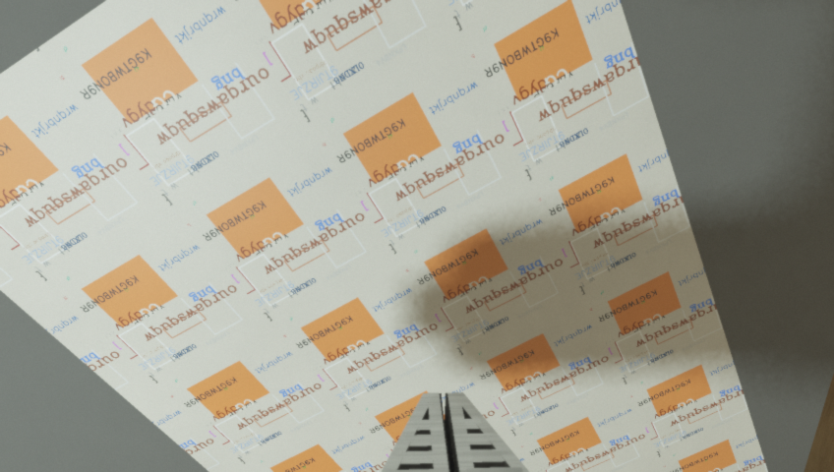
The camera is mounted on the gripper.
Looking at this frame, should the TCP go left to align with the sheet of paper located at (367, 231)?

yes

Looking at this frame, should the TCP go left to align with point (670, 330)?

no

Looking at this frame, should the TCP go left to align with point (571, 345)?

no

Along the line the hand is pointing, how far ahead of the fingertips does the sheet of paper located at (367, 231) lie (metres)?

roughly 0.045 m

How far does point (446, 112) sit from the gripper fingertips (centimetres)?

roughly 8.5 cm

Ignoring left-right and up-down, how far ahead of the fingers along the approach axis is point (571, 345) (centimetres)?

roughly 5.0 cm

